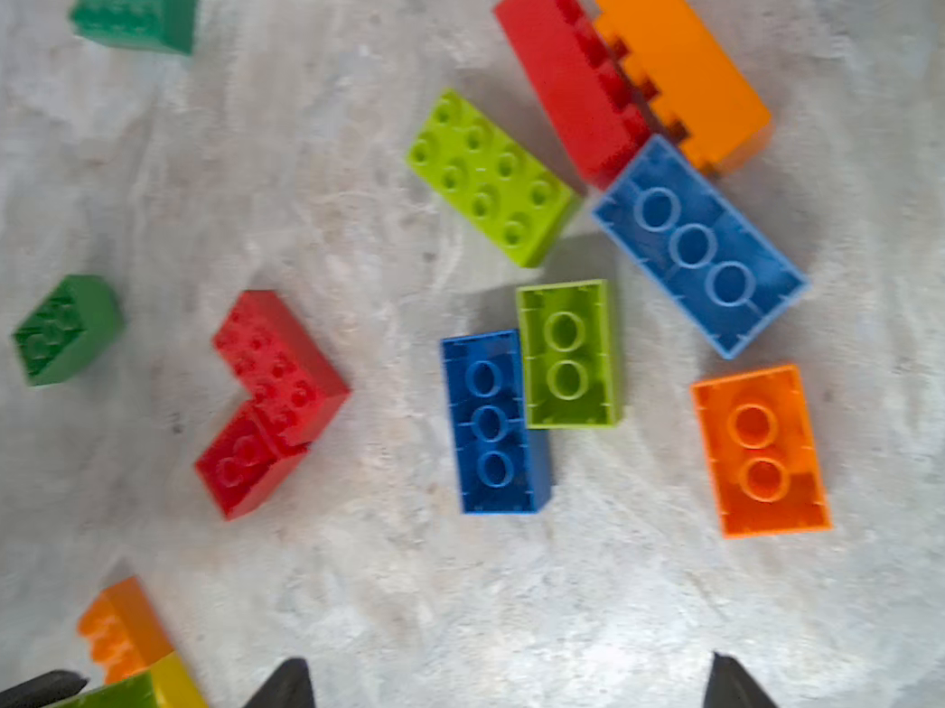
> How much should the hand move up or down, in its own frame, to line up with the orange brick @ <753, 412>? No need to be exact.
Down by 2 cm.
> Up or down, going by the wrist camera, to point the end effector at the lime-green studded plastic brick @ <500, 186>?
Up.
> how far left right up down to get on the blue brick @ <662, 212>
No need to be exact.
Right by 5 cm, up by 3 cm.
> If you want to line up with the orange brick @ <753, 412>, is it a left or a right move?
Right.
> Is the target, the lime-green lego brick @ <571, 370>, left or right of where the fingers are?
Right.
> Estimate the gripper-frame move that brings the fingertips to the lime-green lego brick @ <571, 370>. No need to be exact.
Right by 2 cm, down by 2 cm, forward by 13 cm.
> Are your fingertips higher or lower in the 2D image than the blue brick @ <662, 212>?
Lower.
